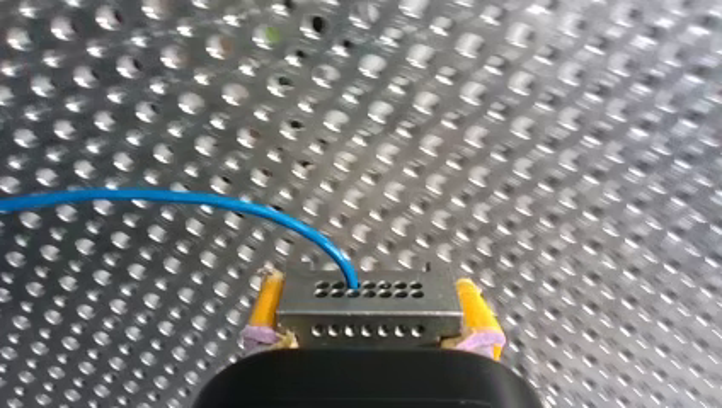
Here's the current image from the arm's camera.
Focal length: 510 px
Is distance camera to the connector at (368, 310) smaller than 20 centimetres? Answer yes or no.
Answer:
Yes.
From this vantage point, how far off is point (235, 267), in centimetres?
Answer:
26.7 centimetres.
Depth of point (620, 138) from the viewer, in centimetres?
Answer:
22.4 centimetres.
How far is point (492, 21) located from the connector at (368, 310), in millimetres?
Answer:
142 millimetres.
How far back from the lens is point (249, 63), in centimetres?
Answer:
21.3 centimetres.
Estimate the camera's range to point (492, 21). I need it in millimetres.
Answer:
201 millimetres.
